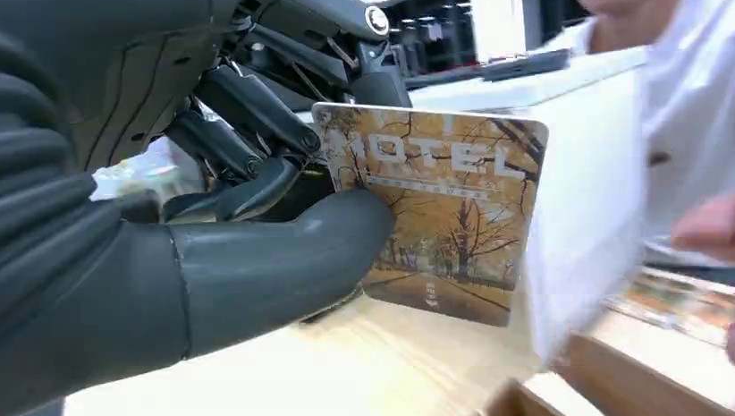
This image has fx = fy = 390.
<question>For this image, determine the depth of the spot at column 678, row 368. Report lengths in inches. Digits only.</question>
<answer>12.8</answer>
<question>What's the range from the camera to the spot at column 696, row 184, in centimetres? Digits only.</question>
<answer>63.4</answer>
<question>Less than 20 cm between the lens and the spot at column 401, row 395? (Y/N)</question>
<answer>N</answer>
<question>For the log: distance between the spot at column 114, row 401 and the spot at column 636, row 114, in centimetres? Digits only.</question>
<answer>65.5</answer>
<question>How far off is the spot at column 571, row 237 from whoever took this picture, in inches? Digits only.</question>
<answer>13.8</answer>
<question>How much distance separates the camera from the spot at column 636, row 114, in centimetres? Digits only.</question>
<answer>39.8</answer>
